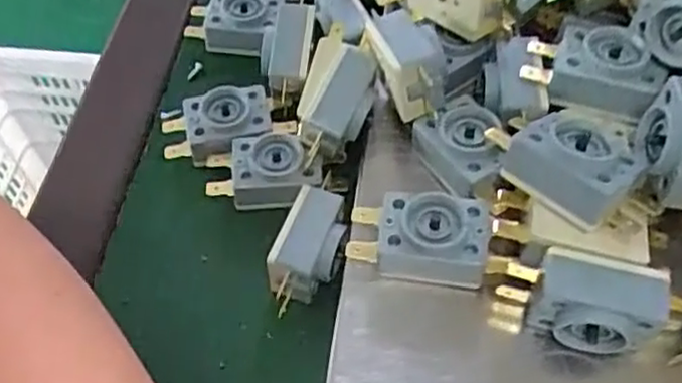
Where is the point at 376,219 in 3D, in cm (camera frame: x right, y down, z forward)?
(1.3, 1.0, 25.2)

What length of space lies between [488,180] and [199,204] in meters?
0.120

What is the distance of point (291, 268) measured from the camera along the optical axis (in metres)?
0.252

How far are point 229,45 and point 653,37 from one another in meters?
0.188

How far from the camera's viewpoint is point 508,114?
26.1cm

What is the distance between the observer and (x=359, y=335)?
24.1 cm

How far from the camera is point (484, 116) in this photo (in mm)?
263

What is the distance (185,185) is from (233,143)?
0.029m

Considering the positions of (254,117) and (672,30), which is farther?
(254,117)

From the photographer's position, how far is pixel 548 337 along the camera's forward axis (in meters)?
0.240

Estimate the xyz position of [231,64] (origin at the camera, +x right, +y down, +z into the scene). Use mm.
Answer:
(-55, -64, 348)

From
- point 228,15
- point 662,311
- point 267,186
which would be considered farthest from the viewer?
point 228,15

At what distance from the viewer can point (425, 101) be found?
26.3 cm

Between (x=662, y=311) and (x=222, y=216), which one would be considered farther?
(x=222, y=216)

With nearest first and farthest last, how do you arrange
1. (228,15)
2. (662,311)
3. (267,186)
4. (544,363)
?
(662,311), (544,363), (267,186), (228,15)

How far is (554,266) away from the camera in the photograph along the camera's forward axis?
0.226 metres

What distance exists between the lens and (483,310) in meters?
0.246

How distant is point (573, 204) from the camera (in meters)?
0.235

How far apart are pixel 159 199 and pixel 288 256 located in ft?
0.262

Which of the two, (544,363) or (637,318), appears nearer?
(637,318)

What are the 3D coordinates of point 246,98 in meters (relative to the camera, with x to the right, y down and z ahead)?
(-0.041, -0.041, 0.301)

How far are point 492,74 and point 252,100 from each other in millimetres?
101

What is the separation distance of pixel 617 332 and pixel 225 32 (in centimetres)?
22.0
